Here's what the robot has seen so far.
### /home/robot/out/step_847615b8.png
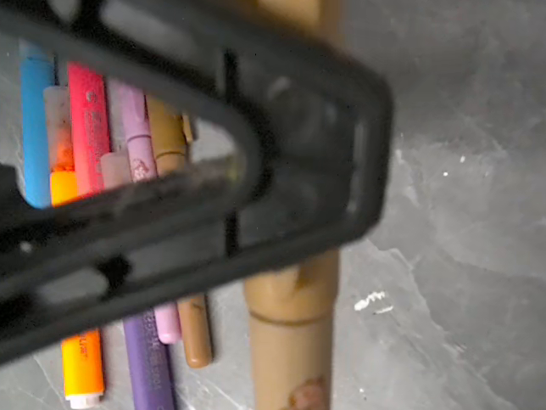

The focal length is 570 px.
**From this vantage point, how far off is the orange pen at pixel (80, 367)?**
0.24 metres.

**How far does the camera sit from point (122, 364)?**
0.24 metres.

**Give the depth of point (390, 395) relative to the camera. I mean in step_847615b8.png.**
0.18 metres.

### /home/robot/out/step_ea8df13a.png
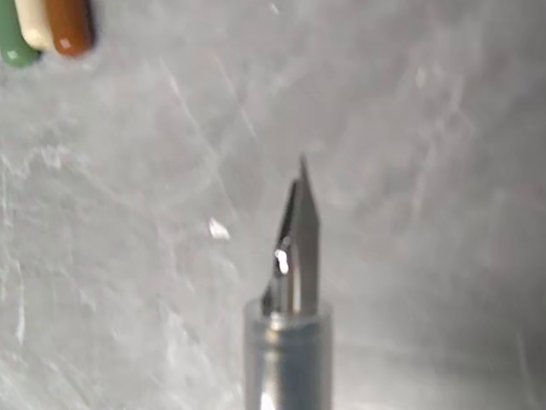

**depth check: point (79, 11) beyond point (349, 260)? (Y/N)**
Y.

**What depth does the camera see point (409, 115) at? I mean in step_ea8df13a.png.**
0.13 metres.

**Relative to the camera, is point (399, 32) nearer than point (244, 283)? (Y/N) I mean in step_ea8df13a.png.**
Y.

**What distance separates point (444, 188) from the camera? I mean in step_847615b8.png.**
0.19 metres.

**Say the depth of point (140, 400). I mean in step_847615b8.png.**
0.22 metres.

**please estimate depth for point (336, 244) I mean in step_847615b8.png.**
0.06 metres.

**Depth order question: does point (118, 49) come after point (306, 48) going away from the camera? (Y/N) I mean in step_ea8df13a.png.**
Y.

